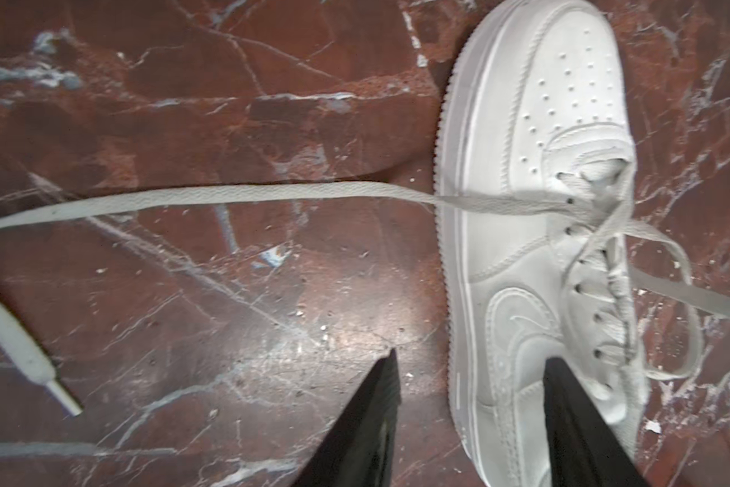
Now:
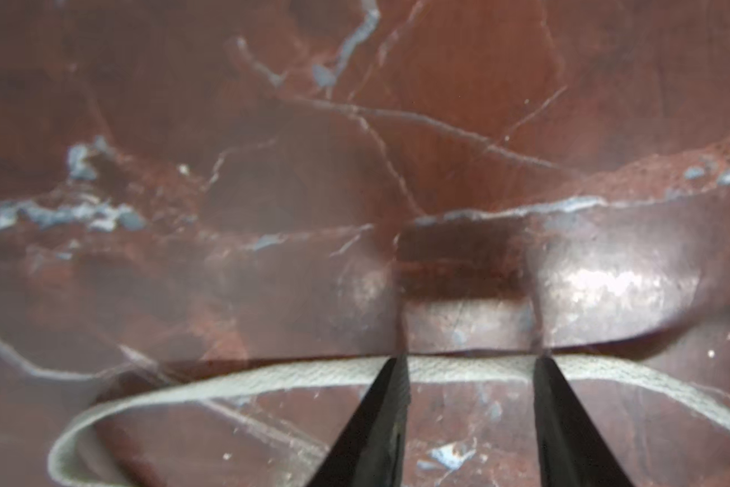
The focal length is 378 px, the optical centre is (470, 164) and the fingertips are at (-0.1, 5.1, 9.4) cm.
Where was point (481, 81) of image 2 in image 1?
[295, 33]
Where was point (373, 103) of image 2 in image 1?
[241, 35]
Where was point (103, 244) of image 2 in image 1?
[43, 96]
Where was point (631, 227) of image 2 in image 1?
[367, 109]
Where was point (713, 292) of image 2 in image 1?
[408, 145]
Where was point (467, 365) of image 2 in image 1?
[286, 187]
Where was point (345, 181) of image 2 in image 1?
[221, 72]
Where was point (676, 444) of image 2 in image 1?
[406, 240]
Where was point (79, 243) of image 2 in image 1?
[23, 94]
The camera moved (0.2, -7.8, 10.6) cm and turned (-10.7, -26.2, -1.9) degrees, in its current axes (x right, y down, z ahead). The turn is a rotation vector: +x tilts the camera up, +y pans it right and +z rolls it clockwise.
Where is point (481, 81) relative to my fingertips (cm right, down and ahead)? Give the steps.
In image 1: (295, 33)
Lens distortion: small, but non-square pixels can throw off triangulation
Estimated depth ≈ 7.6 cm
Right of the camera = (x - centre x) · depth / focal length = (481 - 470) · 7.6 / 378 = 0.2 cm
Down from the camera = (y - centre y) · depth / focal length = (81 - 164) · 7.6 / 378 = -1.7 cm
From the fingertips = (right, down, depth) - fingertips = (0.2, -1.7, 7.6) - (-0.1, 5.1, 9.4) = (0.3, -6.8, -1.8) cm
Between the fingers? no
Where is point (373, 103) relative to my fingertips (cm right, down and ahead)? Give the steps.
In image 1: (241, 35)
Lens distortion: small, but non-square pixels can throw off triangulation
Estimated depth ≈ 7.7 cm
Right of the camera = (x - centre x) · depth / focal length = (373 - 470) · 7.7 / 378 = -2.0 cm
Down from the camera = (y - centre y) · depth / focal length = (103 - 164) · 7.7 / 378 = -1.2 cm
From the fingertips = (right, down, depth) - fingertips = (-2.0, -1.2, 7.7) - (-0.1, 5.1, 9.4) = (-1.9, -6.3, -1.7) cm
Between the fingers? no
